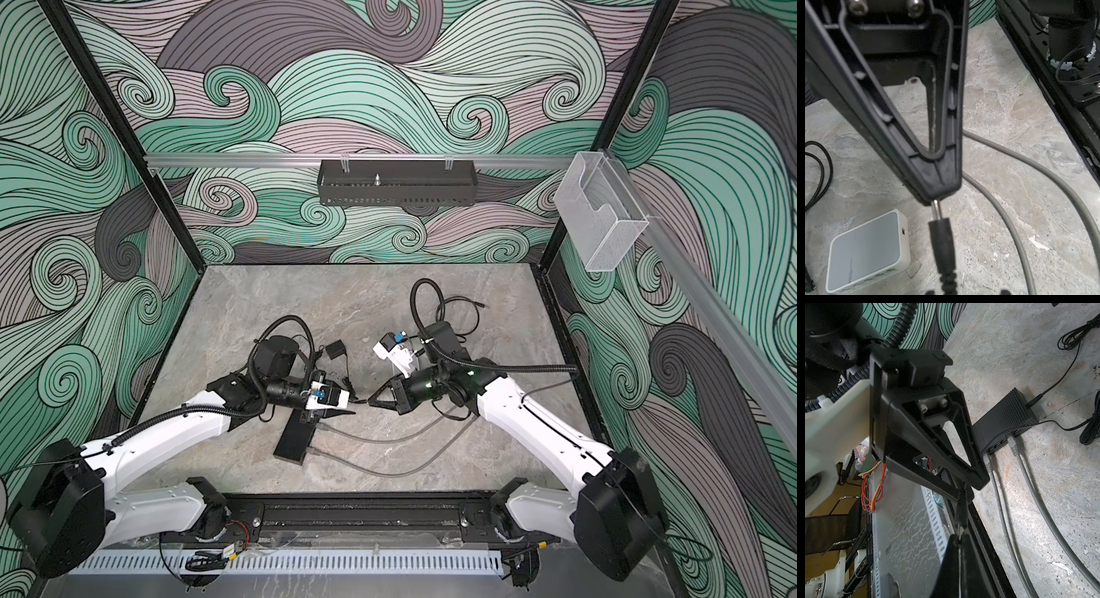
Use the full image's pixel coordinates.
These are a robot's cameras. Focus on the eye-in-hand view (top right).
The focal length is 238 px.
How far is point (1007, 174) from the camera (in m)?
0.31
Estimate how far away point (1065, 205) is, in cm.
26.7
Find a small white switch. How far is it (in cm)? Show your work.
Position in the image: (868, 251)
Endpoints: (827, 269), (908, 236)
Size in the image = sqrt((908 - 827)^2 + (269 - 236)^2) = 87 px
True size ≈ 11.0 cm
Depth = focal length * true size / size in the image = 238 * 11.0 / 87 = 30.1 cm
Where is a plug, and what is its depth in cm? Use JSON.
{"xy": [942, 246], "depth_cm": 8.8}
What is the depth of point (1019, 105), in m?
0.37
